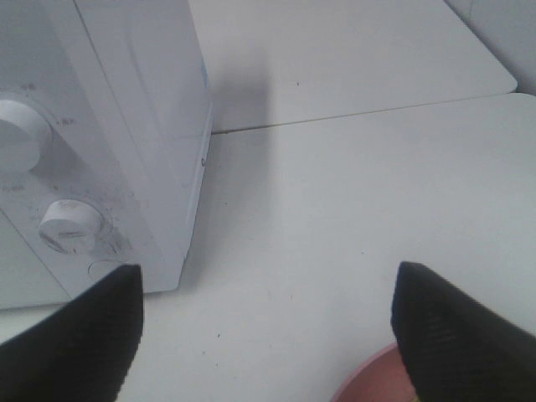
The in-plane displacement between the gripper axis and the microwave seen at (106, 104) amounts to 4 inches left and 1 inch up.
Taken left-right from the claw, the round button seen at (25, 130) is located 5 inches left.
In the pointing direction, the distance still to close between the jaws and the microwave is 6 inches.
